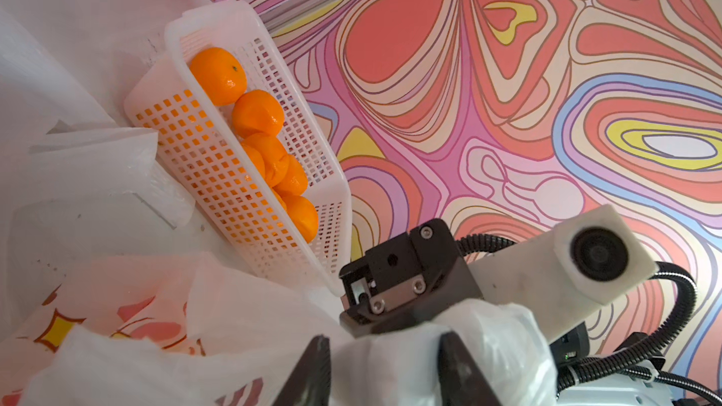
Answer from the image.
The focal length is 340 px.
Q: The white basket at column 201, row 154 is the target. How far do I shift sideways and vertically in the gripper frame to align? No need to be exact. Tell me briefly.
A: Shift 19 cm left and 6 cm down.
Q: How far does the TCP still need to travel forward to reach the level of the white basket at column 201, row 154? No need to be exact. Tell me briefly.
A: Approximately 25 cm.
